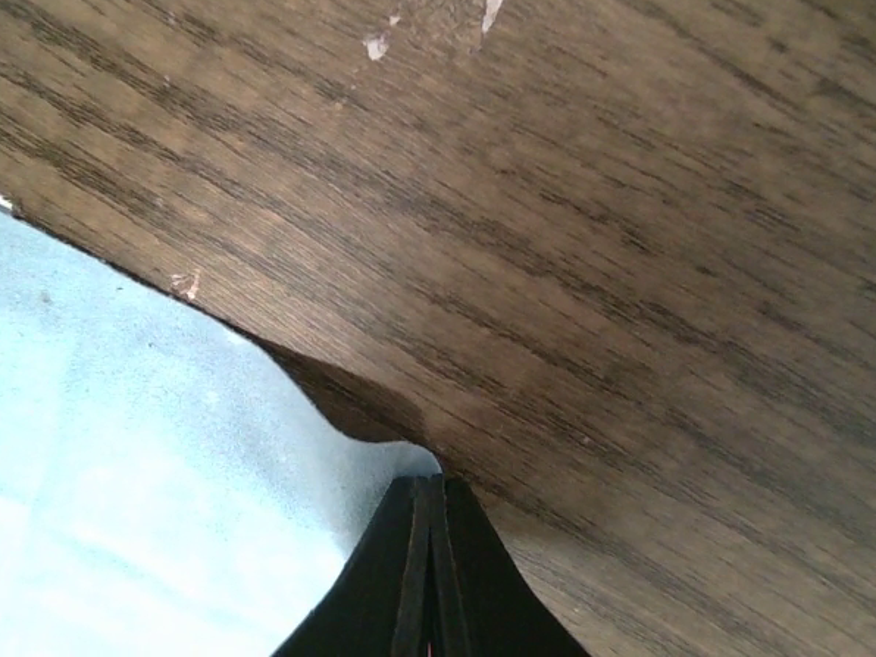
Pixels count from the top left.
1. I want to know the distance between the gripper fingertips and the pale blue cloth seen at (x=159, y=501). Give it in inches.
Roughly 1.9 in.
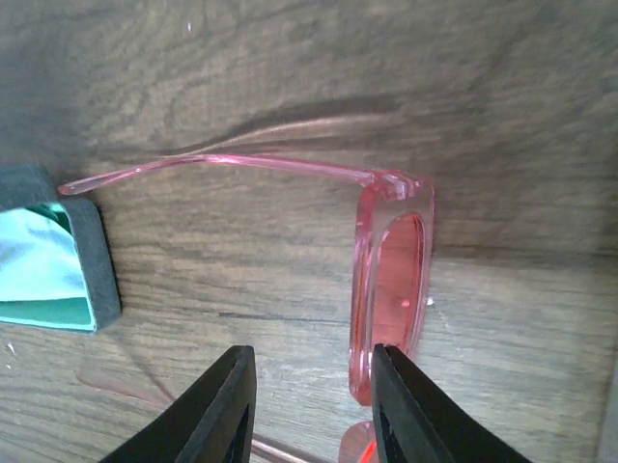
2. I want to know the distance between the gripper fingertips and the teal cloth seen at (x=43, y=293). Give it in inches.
Roughly 7.3 in.
